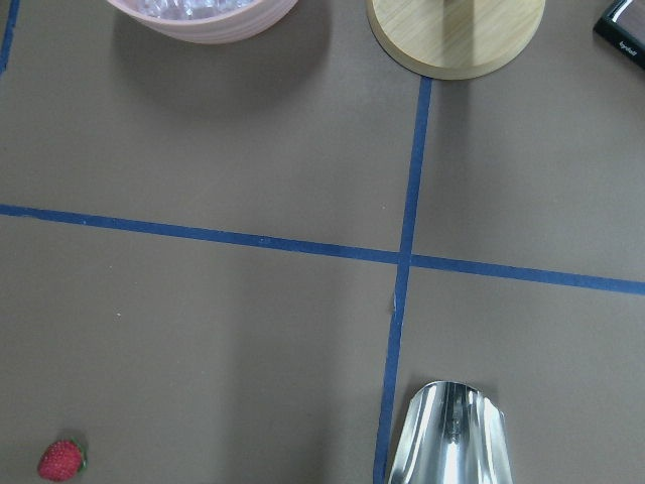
**Question:** distance camera the surface at <576, 124>
No need to be exact.
**Answer:** The surface at <576, 124> has a depth from the camera of 385mm.

**Question:** Would the surface at <559, 344> be more than 780mm from the camera in this shot? True or false?
**Answer:** false

**Question:** How far is the surface at <133, 28> from me, looking through this camera? No need to be exact.
**Answer:** The camera's distance to the surface at <133, 28> comes out to 433mm.

**Question:** Is the surface at <511, 180> less than 200mm out from the lens? True or false?
**Answer:** false

